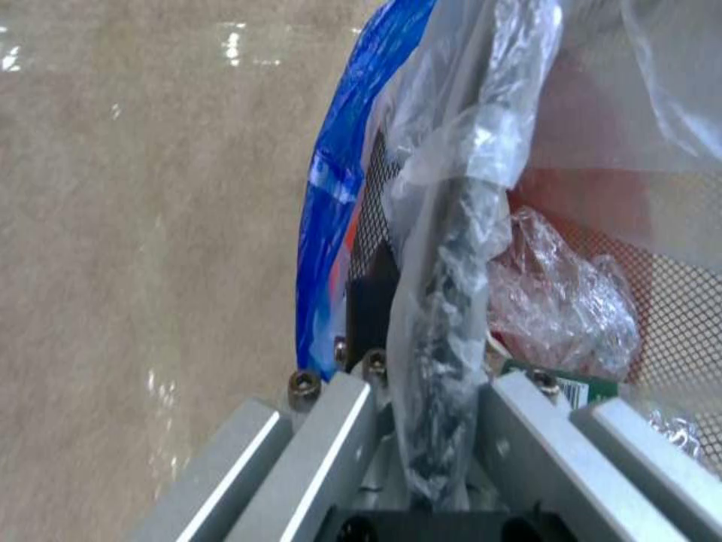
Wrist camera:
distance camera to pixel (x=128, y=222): 40.1 cm.
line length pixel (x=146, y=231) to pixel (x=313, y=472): 41.1 cm.
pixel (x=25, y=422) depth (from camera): 35.2 cm.
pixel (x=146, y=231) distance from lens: 40.6 cm.
